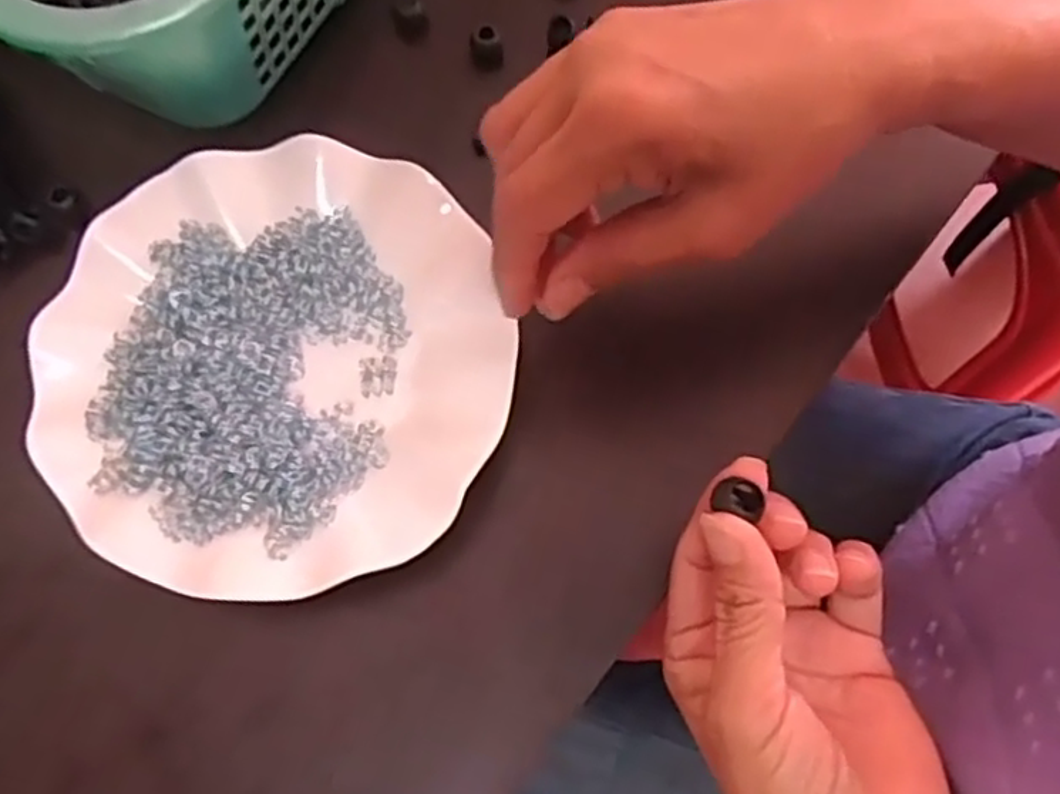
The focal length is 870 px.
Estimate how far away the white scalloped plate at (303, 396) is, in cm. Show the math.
Edges: (27, 361), (516, 361)
Real size ≈ 19.5 cm
Size in pixels = 516 − 27 = 489 px
Distance = focal length × real size ÷ size in pixels = 870 × 19.5 ÷ 489 = 34.7 cm
